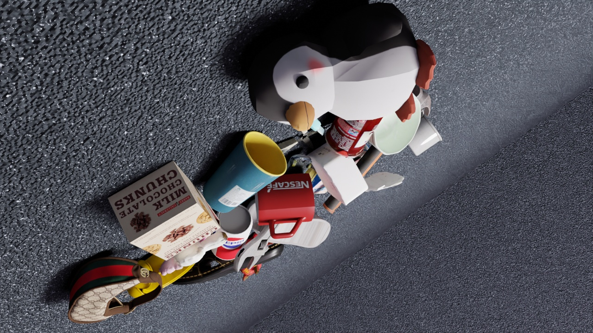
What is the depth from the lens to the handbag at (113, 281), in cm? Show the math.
Edge pixels: (68, 305), (161, 277)
Actual span across the line of sight ≈ 16.1 cm
Span in pixels = √((161 - 68)² + (305 - 277)²) = 97 px
Focal length ≈ 430 px
Distance = focal length × actual span / span in pixels = 430 × 16.1 / 97 = 71.4 cm
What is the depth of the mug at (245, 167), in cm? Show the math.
Edge pixels: (203, 196), (277, 144)
Actual span across the line of sight ≈ 13.4 cm
Span in pixels = √((277 - 203)² + (196 - 144)²) = 90 px
Distance = focal length × actual span / span in pixels = 430 × 13.4 / 90 = 64.0 cm
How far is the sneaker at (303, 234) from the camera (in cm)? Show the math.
Edge pixels: (248, 211), (330, 231)
Actual span across the line of sight ≈ 18.3 cm
Span in pixels = √((330 - 248)² + (231 - 211)²) = 84 px
Distance = focal length × actual span / span in pixels = 430 × 18.3 / 84 = 93.7 cm
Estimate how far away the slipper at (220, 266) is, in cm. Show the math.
Edge pixels: (172, 283), (284, 246)
Actual span across the line of sight ≈ 26.0 cm
Span in pixels = √((284 - 172)² + (283 - 246)²) = 118 px
Distance = focal length × actual span / span in pixels = 430 × 26.0 / 118 = 94.7 cm
